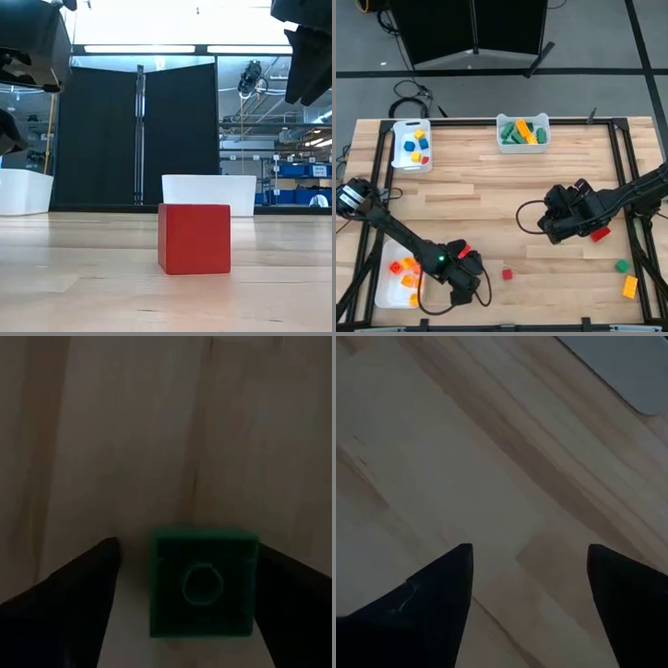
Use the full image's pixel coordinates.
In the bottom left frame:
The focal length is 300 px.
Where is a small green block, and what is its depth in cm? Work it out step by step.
Position in the image: (204, 582)
Opposite edges: (150, 582), (254, 584)
Span in the image = √((254 − 150)² + (584 − 582)²) = 104 px
Real span ≈ 3.1 cm
Depth = focal length × real span / span in the image = 300 × 3.1 / 104 = 8.9 cm
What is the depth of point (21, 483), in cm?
10.3
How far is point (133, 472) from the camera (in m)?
0.106
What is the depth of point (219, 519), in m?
0.111
